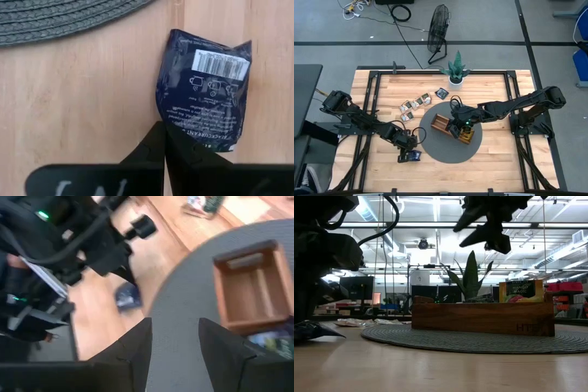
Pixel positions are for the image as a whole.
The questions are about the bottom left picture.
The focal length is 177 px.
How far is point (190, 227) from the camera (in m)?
0.334
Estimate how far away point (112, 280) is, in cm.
41.0
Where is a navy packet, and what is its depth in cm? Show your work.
Location: (126, 298)
Edge pixels: (123, 283), (130, 308)
Apparent size = √((130 - 123)² + (308 - 283)²) = 26 px
True size ≈ 5.5 cm
Depth = focal length · true size / apparent size = 177 · 5.5 / 26 = 37.4 cm
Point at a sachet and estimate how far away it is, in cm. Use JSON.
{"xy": [287, 338], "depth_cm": 16.7}
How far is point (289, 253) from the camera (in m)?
0.232
